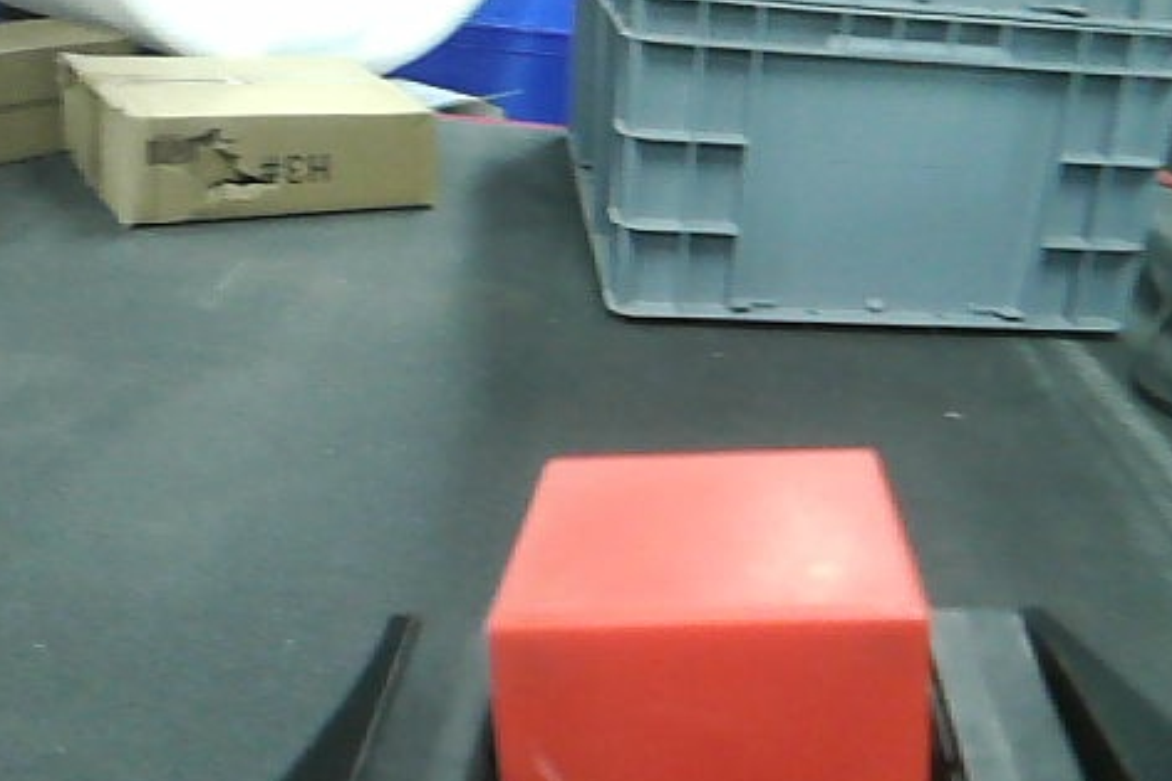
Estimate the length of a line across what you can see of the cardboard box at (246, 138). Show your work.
Physical span ≈ 31.7 cm
Endpoints: (65, 138), (434, 138)
Apparent span = 434 - 65 = 369 px
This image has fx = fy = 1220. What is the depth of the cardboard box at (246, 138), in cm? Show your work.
Distance from the camera = focal length * physical span / apparent span = 1220 * 31.7 / 369 = 104.8 cm
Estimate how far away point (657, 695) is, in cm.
9.1
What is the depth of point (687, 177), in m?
0.835
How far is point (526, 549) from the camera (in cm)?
10.1
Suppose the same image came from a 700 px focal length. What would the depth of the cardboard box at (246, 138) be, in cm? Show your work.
Distance from the camera = focal length * physical span / apparent span = 700 * 31.7 / 369 = 60.1 cm
